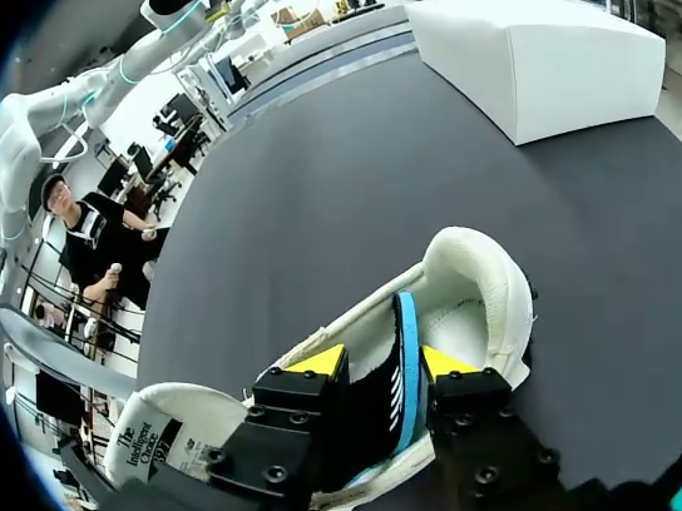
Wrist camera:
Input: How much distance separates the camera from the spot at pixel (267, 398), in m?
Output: 0.078 metres
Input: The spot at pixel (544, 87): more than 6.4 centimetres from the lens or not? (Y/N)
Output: Y
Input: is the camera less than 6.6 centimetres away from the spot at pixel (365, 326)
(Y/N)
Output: N
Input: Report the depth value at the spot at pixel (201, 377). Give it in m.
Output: 0.266 metres
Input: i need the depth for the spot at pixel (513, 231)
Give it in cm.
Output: 18.6 centimetres
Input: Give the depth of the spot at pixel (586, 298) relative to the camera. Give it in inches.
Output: 5.1 inches
